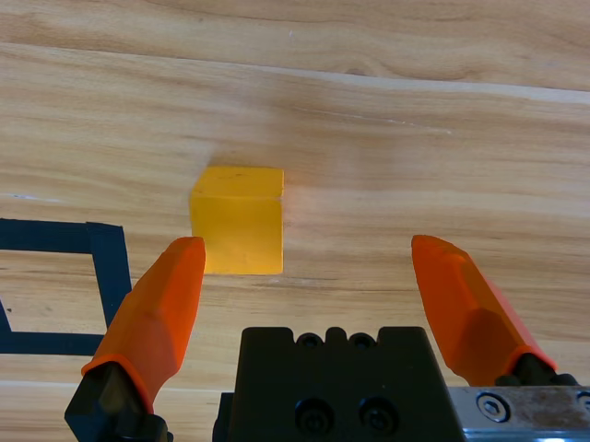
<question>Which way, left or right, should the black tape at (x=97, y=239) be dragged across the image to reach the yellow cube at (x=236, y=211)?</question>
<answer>right</answer>
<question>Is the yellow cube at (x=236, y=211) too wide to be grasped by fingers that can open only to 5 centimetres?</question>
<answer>no</answer>
